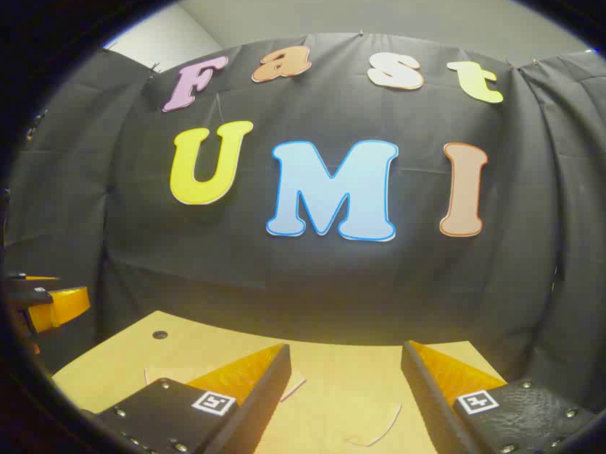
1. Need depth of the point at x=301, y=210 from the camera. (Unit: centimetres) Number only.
65.4
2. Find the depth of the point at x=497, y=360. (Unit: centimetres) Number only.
46.0
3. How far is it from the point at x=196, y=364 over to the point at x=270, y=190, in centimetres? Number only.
58.7
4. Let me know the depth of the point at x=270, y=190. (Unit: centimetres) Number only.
67.5
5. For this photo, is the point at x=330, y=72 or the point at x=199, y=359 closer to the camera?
point at x=199, y=359
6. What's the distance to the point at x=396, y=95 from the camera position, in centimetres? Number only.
61.5
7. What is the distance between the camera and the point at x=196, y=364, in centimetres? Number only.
45.8
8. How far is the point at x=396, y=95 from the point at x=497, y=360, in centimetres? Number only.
111.2
